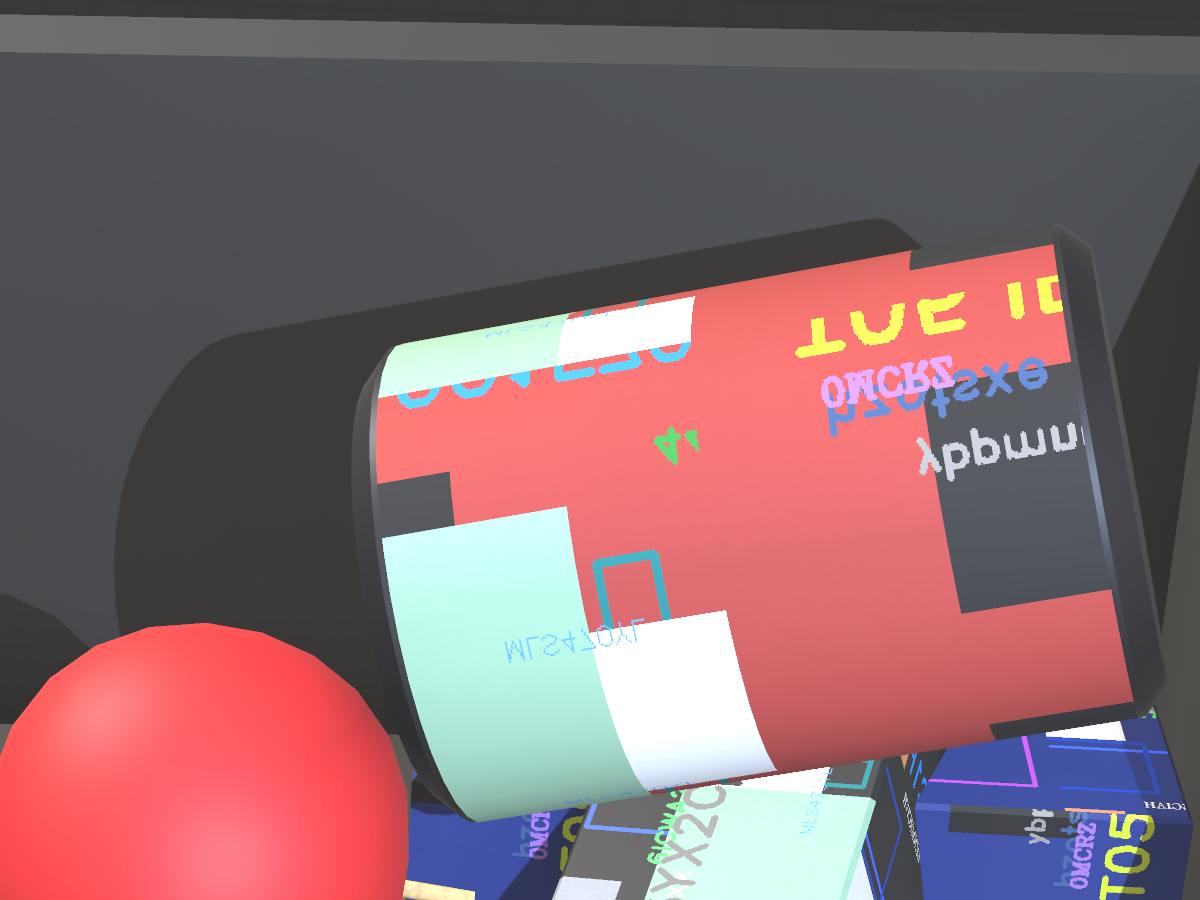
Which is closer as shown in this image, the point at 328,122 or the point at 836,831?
the point at 836,831

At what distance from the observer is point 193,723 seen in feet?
1.46

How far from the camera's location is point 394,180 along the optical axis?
592mm

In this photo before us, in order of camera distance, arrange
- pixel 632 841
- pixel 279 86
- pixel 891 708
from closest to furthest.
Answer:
pixel 891 708 < pixel 632 841 < pixel 279 86

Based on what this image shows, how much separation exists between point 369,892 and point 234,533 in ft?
0.68

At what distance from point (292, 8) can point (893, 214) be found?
2.04m

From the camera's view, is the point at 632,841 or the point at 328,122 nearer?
the point at 632,841

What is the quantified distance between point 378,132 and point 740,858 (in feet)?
0.51

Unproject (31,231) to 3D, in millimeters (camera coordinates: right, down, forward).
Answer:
(-103, -40, 603)

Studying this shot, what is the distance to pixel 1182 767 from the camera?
24.46 inches

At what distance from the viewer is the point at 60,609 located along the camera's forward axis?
0.67 m

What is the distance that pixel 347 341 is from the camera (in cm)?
61.7

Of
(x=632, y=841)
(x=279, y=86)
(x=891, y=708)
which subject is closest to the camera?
(x=891, y=708)

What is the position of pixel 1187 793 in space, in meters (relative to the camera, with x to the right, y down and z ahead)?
(0.108, 0.063, 0.614)

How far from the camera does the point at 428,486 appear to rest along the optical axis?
47.6cm

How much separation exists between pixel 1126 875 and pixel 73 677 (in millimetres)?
178

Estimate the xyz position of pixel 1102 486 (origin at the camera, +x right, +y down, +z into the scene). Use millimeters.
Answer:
(69, 5, 458)

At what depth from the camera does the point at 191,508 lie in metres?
0.65

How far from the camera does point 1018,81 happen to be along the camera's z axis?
0.57 m

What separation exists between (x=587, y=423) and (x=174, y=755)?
7.8 centimetres

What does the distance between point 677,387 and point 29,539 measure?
0.22 m

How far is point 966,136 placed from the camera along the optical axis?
58.0 cm

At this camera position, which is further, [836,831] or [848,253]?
[848,253]
